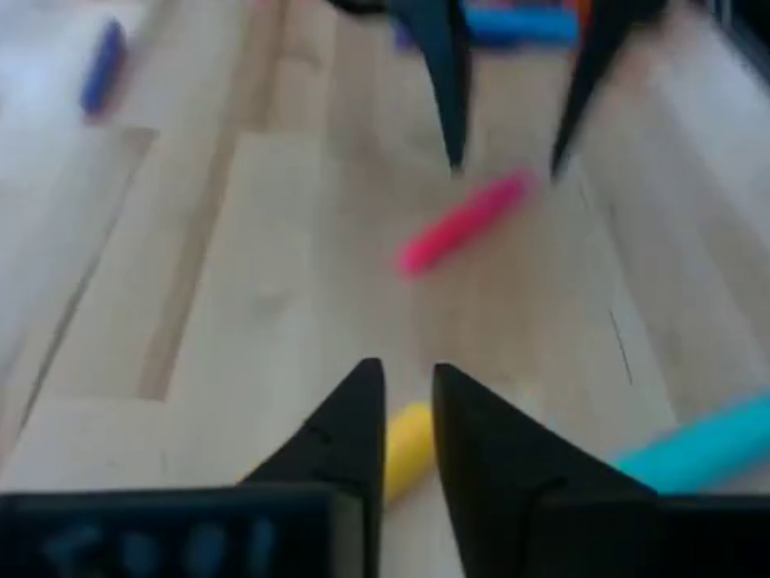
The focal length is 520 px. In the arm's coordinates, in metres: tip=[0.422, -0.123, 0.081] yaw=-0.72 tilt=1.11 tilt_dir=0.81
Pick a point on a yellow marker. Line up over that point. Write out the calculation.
Yellow marker: pixel (406, 450)
Going straight down, the gripper lands at: (383, 501)
Offset right in the picture: about 0.005 m
Offset up in the picture: about 0.010 m
Picture right, in the arm's axes = (cos(yaw), sin(yaw)) = (cos(-0.72), sin(-0.72)) = (0.752, -0.659)
Picture up, in the arm's axes = (-sin(yaw), cos(yaw)) = (0.659, 0.752)
Move = offset right * picture right + offset up * picture up = 0.005 * (0.752, -0.659) + 0.010 * (0.659, 0.752) = (0.010, 0.004) m
New position = tip + move = (0.422, -0.123) + (0.010, 0.004) = (0.432, -0.119) m
Length of the move = sqrt(0.010^2 + 0.004^2) = 0.011 m
Lined up before moving (within 0.02 m)? 0.011 < 0.02, so yes
